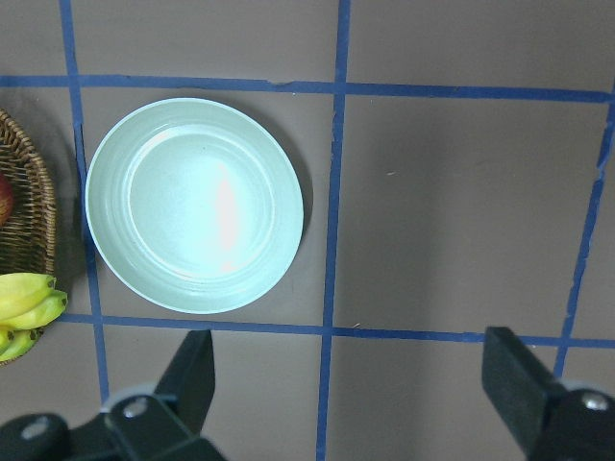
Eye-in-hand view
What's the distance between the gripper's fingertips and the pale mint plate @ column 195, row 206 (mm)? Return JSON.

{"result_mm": 293}

